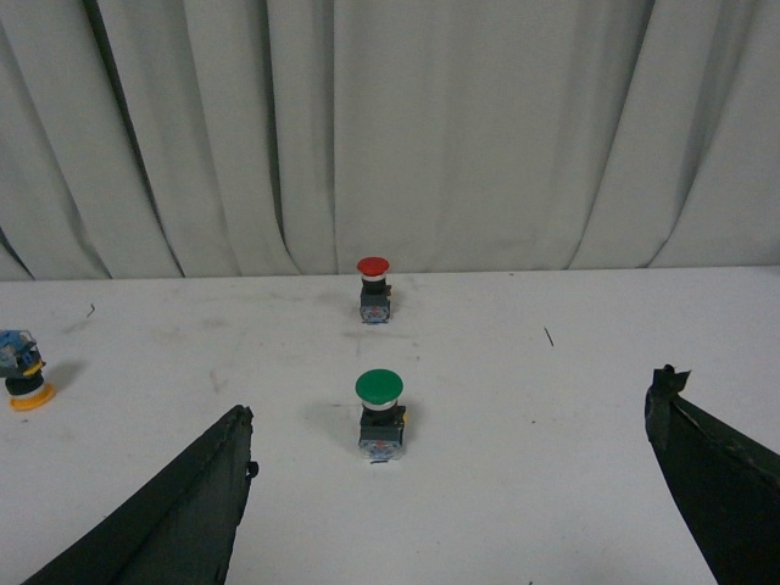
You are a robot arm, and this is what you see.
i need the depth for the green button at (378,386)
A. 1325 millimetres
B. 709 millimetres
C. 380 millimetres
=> C. 380 millimetres
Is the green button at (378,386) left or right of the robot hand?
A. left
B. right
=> A. left
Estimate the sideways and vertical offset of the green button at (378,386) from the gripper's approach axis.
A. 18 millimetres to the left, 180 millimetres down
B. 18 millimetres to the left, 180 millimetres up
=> A. 18 millimetres to the left, 180 millimetres down
